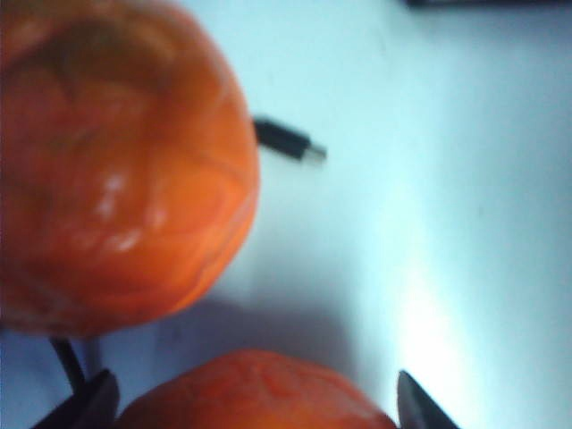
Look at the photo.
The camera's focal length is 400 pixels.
More than 5 centimeters between the camera and the surface at (114, 252)? Reply YES or NO. YES
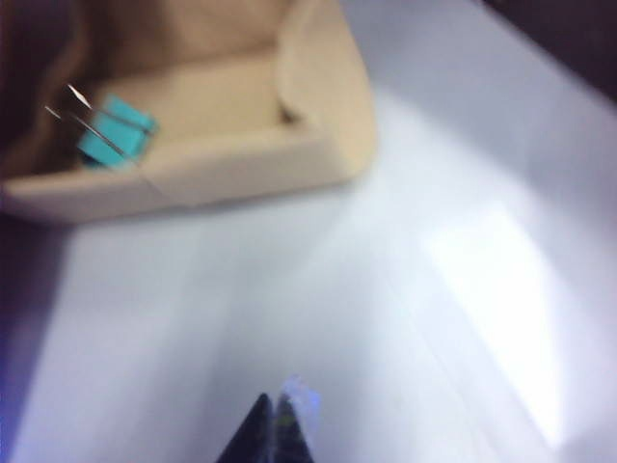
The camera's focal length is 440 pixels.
More than 39 centimeters between the camera and the teal binder clip at (114, 132)? Reply YES or NO. NO
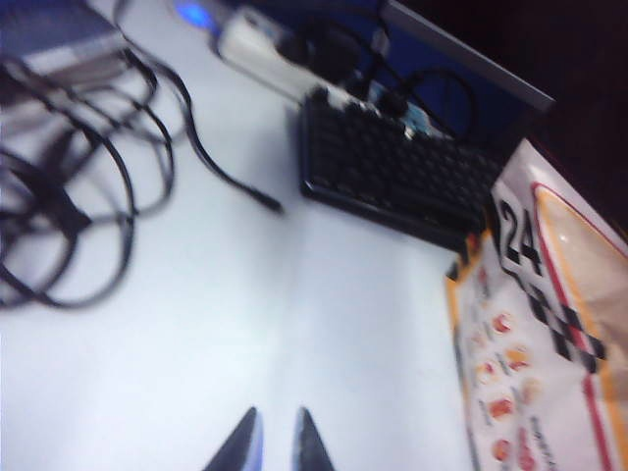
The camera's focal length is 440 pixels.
More than 70 centimeters between the camera and the surface at (247, 54)? Reply YES or NO. NO
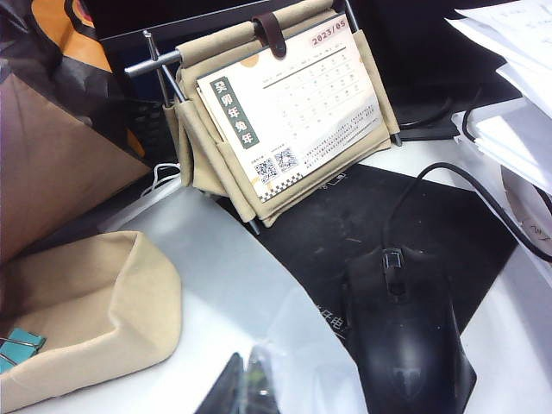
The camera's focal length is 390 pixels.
More than 30 centimeters between the camera and the black mouse at (405, 335)? Reply YES or NO. NO
